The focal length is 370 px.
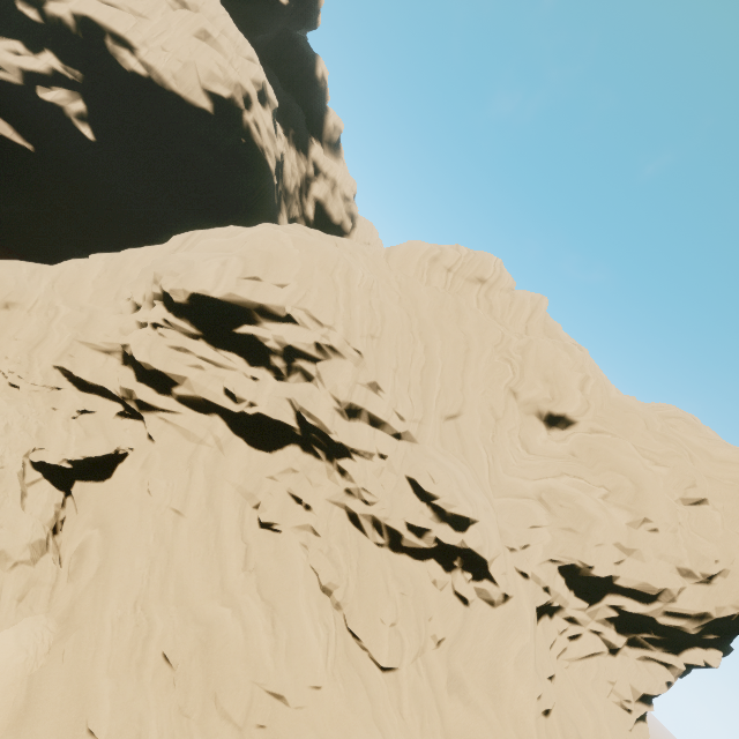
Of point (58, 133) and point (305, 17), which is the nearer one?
point (58, 133)

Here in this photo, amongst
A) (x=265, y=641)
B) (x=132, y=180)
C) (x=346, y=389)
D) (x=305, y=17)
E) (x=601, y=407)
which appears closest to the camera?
(x=265, y=641)

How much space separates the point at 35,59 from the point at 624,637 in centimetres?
6851

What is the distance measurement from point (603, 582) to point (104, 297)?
3442 cm

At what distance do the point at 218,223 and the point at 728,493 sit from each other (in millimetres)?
63784

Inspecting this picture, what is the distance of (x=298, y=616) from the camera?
15.4 m

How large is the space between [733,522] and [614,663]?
9780 mm

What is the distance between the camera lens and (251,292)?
18953mm

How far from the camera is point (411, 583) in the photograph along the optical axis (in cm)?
1786

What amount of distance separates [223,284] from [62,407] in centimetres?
1043

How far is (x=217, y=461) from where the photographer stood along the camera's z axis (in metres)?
19.0

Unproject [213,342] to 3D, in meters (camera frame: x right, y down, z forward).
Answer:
(-8.41, -1.46, 19.86)

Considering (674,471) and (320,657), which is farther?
(674,471)

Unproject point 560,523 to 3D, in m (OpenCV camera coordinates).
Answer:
(9.78, 7.89, 18.91)

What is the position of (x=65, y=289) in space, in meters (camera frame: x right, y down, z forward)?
(-21.05, -5.55, 25.56)

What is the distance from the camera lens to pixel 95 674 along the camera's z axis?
39.7ft

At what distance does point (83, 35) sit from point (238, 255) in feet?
134

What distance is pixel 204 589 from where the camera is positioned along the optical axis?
1551 cm

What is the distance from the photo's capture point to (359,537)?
732 inches

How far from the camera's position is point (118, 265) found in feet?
90.5

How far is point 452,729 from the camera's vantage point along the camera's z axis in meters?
15.3

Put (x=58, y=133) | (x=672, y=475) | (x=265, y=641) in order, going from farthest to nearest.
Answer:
(x=58, y=133) → (x=672, y=475) → (x=265, y=641)
